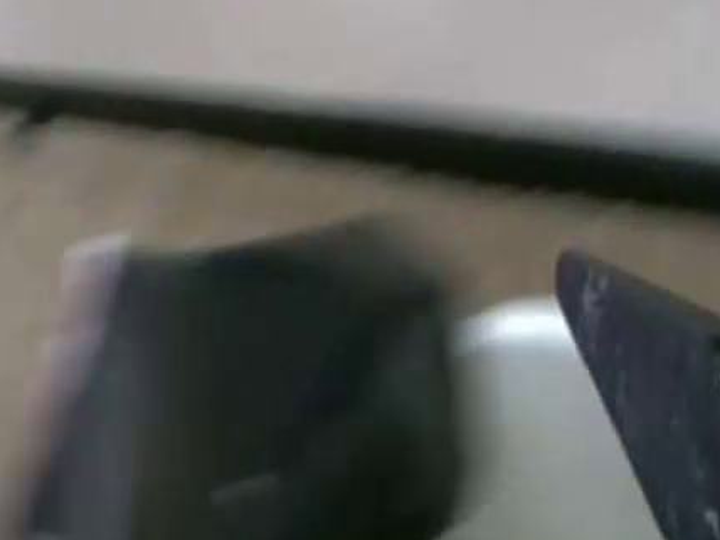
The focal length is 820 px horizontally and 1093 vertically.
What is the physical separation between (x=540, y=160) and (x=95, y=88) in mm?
451

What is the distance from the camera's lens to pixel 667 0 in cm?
52.6

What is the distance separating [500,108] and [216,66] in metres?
0.252

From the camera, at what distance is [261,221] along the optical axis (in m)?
0.759

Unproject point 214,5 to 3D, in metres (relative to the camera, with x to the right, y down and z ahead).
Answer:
(-0.123, -0.166, 0.671)

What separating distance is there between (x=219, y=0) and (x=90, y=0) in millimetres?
153

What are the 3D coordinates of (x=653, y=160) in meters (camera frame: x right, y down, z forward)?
(0.194, -0.057, 0.609)

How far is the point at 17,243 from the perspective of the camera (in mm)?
846

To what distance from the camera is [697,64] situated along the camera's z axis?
1.797 ft

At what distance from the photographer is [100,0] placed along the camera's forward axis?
0.724m

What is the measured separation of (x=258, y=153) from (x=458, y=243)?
0.700 ft

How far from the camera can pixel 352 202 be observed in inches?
29.06

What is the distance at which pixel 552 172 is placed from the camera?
650mm

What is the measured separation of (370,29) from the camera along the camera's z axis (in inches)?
24.60

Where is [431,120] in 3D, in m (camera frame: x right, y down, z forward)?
(0.052, -0.088, 0.665)

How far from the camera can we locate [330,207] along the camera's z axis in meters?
0.743
